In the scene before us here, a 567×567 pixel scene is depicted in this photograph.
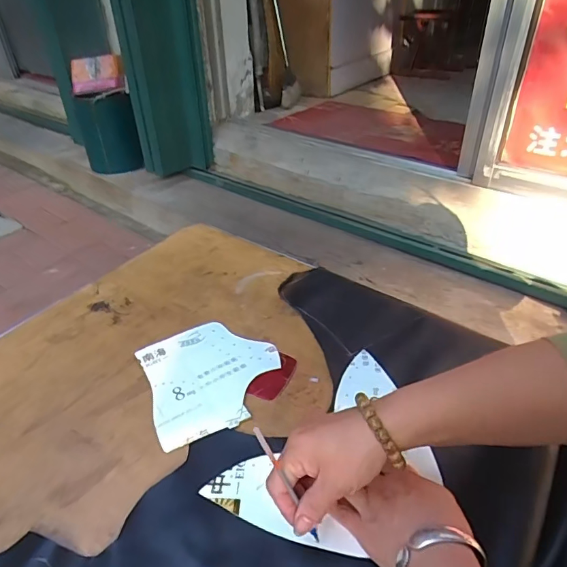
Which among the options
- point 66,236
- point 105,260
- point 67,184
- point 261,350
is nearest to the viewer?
point 261,350

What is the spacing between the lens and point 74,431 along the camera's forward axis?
47.4cm

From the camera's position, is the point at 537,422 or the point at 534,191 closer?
the point at 537,422

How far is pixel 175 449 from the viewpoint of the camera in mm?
451

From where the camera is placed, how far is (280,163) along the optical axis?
5.357ft

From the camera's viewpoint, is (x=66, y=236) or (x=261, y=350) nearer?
(x=261, y=350)

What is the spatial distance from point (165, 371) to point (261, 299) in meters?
0.168

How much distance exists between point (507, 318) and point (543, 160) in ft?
1.306

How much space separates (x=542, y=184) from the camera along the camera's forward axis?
1145 millimetres

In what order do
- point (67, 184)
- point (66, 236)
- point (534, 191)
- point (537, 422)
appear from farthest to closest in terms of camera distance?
point (67, 184)
point (66, 236)
point (534, 191)
point (537, 422)

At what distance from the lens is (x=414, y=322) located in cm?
56.6

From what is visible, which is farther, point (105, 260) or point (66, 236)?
point (66, 236)

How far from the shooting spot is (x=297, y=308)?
1.986ft

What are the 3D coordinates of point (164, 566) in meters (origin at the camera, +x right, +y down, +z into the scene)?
(-0.096, 0.229, 0.367)

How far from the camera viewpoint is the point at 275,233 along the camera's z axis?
63.23 inches

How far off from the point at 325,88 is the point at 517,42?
5.395ft

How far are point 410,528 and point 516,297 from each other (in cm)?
96.6

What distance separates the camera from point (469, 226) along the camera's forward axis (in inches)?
49.50

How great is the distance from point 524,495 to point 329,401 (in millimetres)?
193

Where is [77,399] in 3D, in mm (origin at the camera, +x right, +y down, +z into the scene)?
(-233, 131, 504)

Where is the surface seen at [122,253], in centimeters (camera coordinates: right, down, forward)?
(-62.0, -11.7, 169.9)

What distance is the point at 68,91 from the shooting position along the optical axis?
1.854 m

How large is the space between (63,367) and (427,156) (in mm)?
1355
